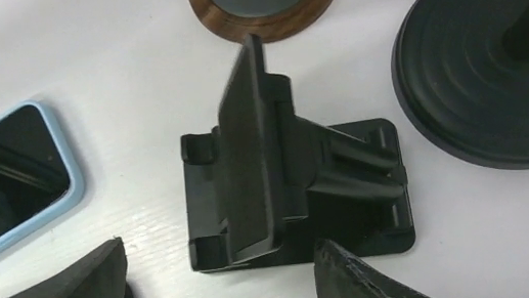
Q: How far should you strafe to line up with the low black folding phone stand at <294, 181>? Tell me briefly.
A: 0.023m right, more or less.
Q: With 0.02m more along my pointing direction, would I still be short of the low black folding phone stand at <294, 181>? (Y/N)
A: N
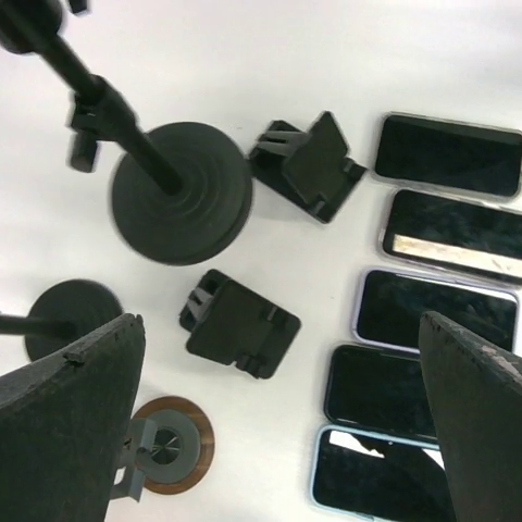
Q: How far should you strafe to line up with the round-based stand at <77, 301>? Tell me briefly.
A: 0.219m left, more or less.
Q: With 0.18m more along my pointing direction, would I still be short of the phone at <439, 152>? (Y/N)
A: Y
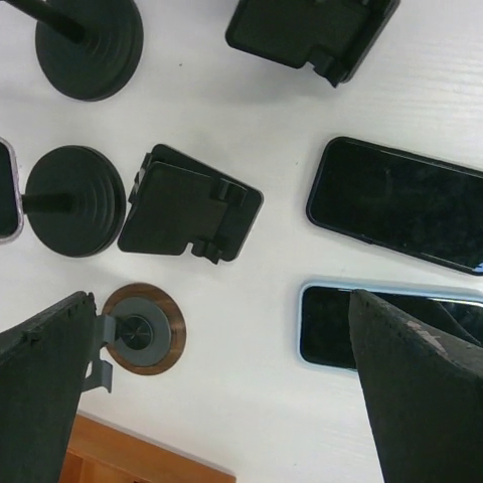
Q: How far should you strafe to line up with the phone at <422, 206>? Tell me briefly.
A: 0.154m right, more or less.
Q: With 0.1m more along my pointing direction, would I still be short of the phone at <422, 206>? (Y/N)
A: Y
